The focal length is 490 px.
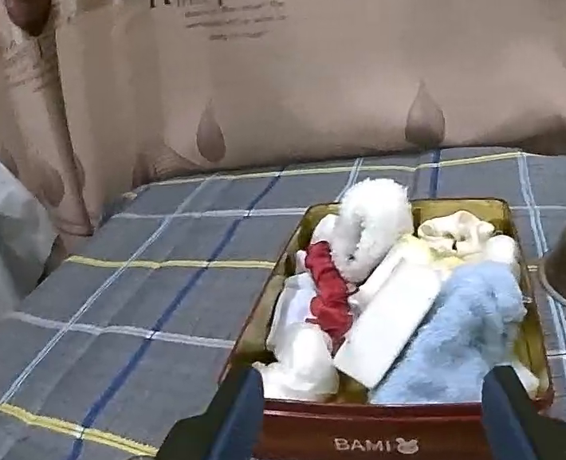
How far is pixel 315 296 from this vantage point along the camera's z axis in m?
0.358

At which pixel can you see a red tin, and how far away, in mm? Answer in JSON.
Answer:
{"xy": [379, 445], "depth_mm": 231}

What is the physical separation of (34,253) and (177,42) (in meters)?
0.551

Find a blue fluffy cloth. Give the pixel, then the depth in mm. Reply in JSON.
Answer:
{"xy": [460, 336], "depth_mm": 237}

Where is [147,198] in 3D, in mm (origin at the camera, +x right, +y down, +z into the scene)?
(-194, -44, 680)

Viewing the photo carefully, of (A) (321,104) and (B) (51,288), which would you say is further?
(A) (321,104)

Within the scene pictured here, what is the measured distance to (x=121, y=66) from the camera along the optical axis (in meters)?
0.664

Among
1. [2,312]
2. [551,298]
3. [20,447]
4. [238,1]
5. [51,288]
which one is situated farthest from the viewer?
[2,312]

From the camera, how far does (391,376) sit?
23.3cm

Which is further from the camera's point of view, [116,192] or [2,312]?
[2,312]

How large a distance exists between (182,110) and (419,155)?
13.43 inches

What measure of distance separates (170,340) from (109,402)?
0.074 metres

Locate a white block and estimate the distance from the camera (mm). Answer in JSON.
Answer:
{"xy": [391, 324], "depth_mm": 238}

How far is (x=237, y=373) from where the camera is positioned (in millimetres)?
112

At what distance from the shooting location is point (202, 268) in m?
0.473

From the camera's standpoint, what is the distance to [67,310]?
45.1 cm

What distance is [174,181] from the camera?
2.381ft

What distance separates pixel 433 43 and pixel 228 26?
25.5 cm

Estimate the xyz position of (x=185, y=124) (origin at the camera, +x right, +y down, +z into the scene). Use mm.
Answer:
(-145, -151, 694)

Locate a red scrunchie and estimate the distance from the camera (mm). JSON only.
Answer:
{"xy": [329, 296], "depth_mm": 351}

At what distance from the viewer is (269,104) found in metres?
0.625
